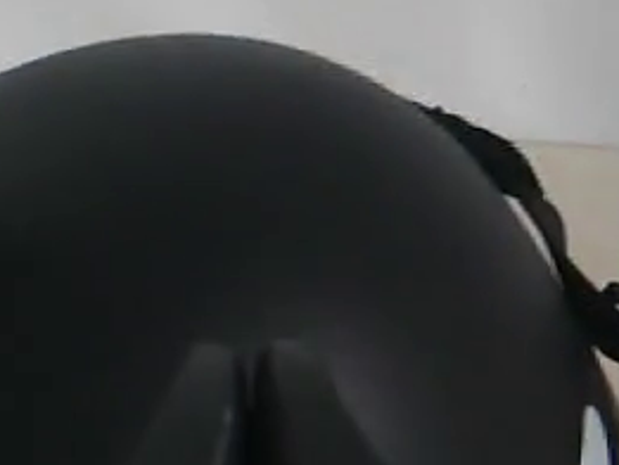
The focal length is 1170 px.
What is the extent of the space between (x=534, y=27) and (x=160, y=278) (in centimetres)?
51.5

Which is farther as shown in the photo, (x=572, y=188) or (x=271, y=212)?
(x=572, y=188)

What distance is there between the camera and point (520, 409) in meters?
0.255

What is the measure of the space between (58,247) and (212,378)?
0.136 metres

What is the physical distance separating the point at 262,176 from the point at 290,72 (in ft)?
0.139

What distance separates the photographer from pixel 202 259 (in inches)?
9.28

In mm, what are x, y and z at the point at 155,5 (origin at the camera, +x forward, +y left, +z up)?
(863, 116, 170)

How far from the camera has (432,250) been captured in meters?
0.258

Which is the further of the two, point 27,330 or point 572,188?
point 572,188

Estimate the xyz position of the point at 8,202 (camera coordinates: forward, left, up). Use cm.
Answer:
(24.4, 6.3, 0.6)

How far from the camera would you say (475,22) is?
722 millimetres

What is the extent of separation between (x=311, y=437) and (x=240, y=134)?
164mm

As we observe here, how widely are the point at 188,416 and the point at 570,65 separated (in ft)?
2.130

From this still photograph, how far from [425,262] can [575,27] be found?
0.472m

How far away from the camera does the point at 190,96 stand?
0.264 m

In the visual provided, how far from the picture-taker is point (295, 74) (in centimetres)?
28.1

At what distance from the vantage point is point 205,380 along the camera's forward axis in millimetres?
107

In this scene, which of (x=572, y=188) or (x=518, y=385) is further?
(x=572, y=188)

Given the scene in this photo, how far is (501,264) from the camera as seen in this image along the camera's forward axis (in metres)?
0.274

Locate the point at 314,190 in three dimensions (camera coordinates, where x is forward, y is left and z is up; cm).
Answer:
(25.1, -0.1, 0.9)

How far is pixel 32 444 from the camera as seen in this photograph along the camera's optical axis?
0.218 m
